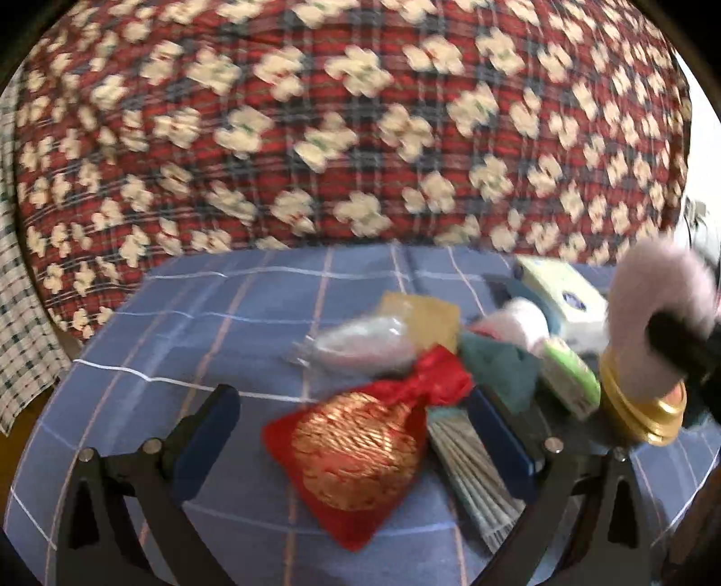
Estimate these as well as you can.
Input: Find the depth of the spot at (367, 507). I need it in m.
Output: That's 0.106 meters.
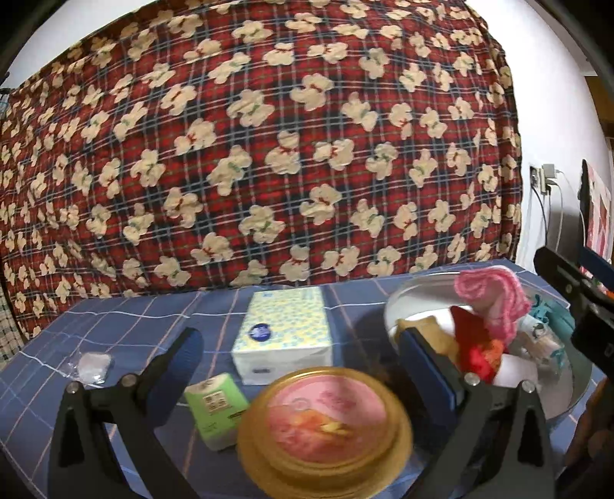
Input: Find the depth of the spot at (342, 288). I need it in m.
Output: That's 0.430 meters.
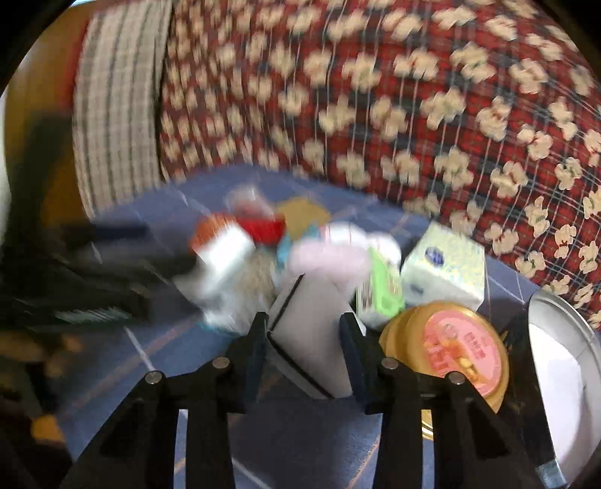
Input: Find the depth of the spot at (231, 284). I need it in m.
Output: That's 0.191 meters.
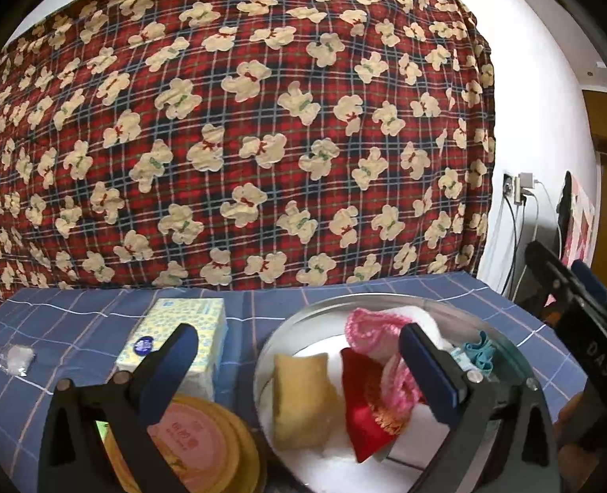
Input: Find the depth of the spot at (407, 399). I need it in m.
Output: That's 0.109 meters.
